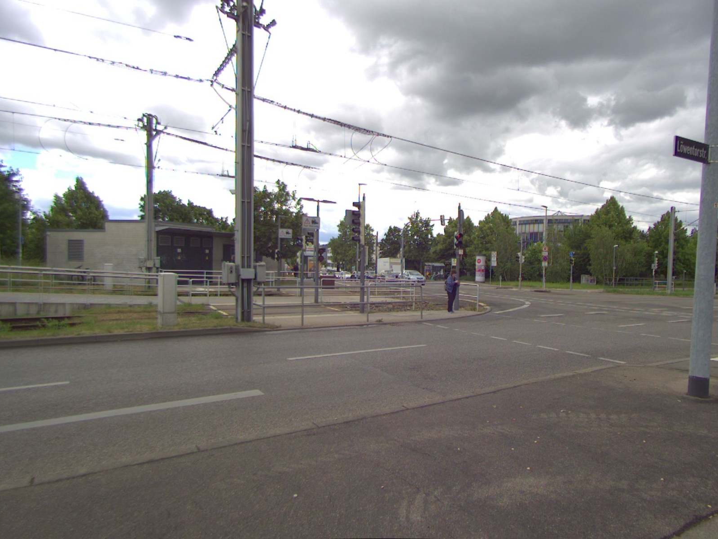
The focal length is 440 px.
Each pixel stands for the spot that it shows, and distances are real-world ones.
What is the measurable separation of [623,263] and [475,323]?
53.5 metres

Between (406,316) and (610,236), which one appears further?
(610,236)

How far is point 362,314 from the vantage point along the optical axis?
44.6 ft

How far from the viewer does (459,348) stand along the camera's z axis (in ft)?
26.7

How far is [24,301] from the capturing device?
548 inches

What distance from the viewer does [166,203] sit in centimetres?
5058

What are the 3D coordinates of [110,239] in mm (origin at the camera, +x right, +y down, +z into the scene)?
(-15331, -1769, 28342)

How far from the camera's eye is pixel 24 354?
7325mm

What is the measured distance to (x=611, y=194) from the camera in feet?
213

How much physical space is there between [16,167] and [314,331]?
85.7ft

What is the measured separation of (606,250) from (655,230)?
19.5m

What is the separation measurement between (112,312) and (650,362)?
13.4 meters

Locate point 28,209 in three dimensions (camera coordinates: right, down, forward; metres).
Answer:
(-22.33, -3.87, 31.35)

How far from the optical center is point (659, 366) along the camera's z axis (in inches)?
253

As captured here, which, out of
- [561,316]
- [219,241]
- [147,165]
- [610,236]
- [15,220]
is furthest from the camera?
[610,236]

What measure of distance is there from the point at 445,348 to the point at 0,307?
13307 millimetres

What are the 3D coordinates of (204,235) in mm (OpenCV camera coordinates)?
(-10843, -2269, 31820)

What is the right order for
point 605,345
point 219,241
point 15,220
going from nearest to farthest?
point 605,345 → point 15,220 → point 219,241

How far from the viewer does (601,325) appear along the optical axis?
11849 mm

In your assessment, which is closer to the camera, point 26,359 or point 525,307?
point 26,359

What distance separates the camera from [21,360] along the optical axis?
22.9 ft

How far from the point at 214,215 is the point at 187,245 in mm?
43585

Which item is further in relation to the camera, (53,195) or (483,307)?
(53,195)
